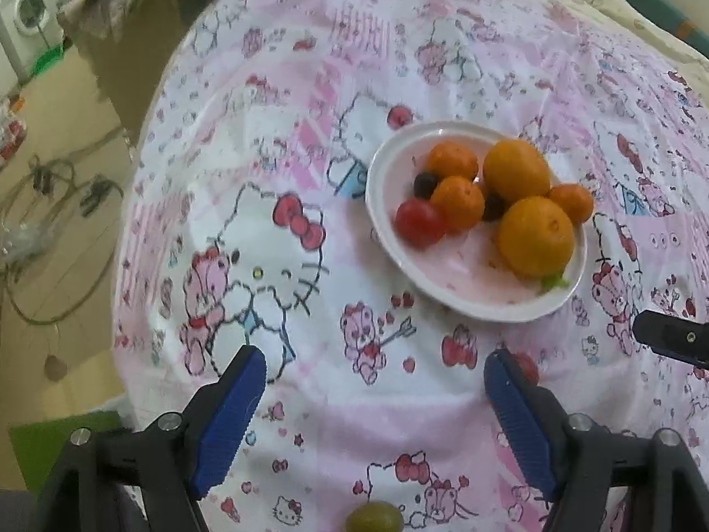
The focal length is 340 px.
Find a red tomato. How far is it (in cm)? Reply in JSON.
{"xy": [419, 223], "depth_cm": 24.4}
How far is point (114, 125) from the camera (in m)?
0.912
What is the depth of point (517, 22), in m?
0.472
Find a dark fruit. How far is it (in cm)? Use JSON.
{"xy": [426, 182], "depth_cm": 27.0}
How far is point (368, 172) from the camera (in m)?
0.256
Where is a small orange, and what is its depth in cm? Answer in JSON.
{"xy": [456, 197], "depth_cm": 25.0}
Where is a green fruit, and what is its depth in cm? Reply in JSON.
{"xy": [376, 524], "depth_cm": 14.7}
